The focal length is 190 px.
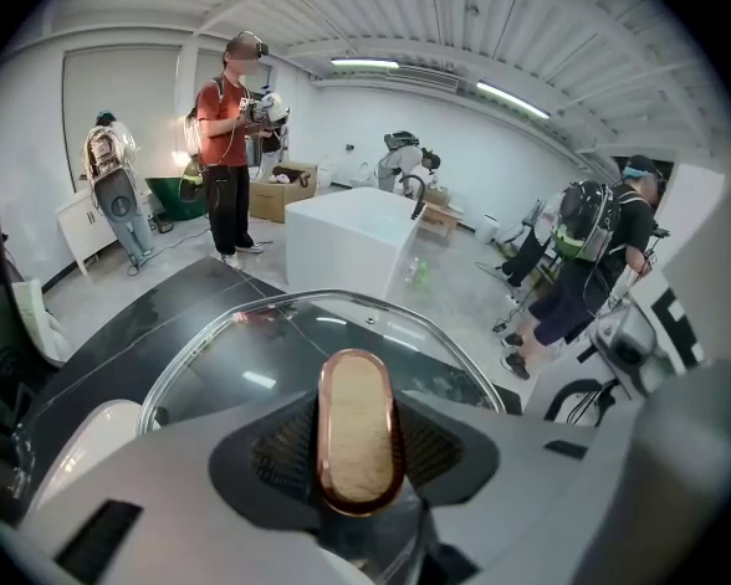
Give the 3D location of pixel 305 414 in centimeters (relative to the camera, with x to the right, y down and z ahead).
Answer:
(-2.8, 5.7, 7.5)

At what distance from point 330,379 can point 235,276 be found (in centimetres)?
21.8

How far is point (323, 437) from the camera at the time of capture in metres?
0.067

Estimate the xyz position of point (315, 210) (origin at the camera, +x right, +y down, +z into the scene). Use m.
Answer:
(-0.295, -0.493, 1.045)

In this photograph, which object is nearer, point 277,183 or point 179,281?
point 179,281

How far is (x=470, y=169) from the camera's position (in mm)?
3195

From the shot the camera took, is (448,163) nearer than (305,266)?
No

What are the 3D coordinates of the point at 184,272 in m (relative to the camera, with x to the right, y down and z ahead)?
(-0.260, -0.032, 0.202)

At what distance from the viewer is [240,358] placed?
0.478ft

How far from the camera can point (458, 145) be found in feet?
9.908

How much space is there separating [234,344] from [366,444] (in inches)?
6.07

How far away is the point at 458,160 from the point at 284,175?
3341 millimetres

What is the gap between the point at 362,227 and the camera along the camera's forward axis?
0.966 meters

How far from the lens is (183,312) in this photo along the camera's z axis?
15.9 cm

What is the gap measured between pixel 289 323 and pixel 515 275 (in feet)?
10.247

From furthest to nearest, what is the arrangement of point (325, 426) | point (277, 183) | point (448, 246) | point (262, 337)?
1. point (448, 246)
2. point (277, 183)
3. point (262, 337)
4. point (325, 426)

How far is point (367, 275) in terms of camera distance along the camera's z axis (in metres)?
1.031

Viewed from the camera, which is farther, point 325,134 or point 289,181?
point 325,134

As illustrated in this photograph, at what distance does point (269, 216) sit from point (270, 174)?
2.000ft

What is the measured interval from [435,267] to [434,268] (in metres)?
0.051

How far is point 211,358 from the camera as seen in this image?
135 millimetres

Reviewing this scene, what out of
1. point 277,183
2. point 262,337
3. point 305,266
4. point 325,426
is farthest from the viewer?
point 277,183

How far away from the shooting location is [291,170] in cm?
204.2
